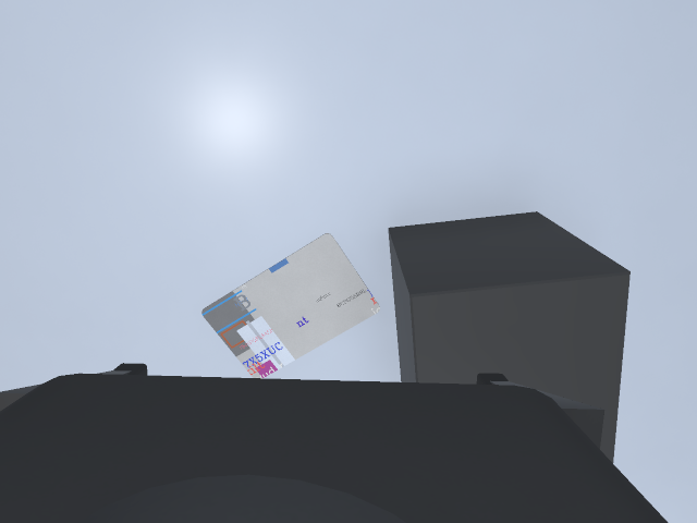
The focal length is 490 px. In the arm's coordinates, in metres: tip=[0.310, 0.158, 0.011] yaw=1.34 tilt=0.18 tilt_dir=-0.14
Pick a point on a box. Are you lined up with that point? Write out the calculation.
Box: pixel (511, 308)
Where the gripper would land: (324, 264)
Gap right in the picture ≈ 0.070 m
Gap up in the picture ≈ 0.017 m (measured parallel to the ground, though from here the point appears below the landing spot)
Picture right, in the arm's axes = (cos(yaw), sin(yaw)) = (cos(1.34), sin(1.34)) = (0.229, 0.973)
Picture up, in the arm's axes = (-sin(yaw), cos(yaw)) = (-0.973, 0.229)
Move = gap right · picture right + gap up · picture up = 0.070 · (0.229, 0.973) + 0.017 · (-0.973, 0.229) = (-0.001, 0.072) m
Target = tip + move = (0.310, 0.158) + (-0.001, 0.072) = (0.309, 0.230) m
Distance to move = √((-0.001)² + 0.072²) = 0.072 m
Lined up (within 0.02 m)? 0.072 ≥ 0.02, so no
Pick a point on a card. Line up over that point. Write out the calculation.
Card: pixel (292, 307)
Where the gripper would land: (324, 264)
Gap right in the picture ≈ -0.018 m
Gap up in the picture ≈ -0.026 m
Picture right, in the arm's axes = (cos(yaw), sin(yaw)) = (cos(1.34), sin(1.34)) = (0.229, 0.973)
Picture up, in the arm's axes = (-sin(yaw), cos(yaw)) = (-0.973, 0.229)
Move = gap right · picture right + gap up · picture up = -0.018 · (0.229, 0.973) + (-0.026) · (-0.973, 0.229) = (0.021, -0.023) m
Target = tip + move = (0.310, 0.158) + (0.021, -0.023) = (0.331, 0.135) m
Distance to move = √(0.021² + (-0.023)²) = 0.031 m
Lined up to begin with (within 0.02 m)? 0.031 ≥ 0.02, so no
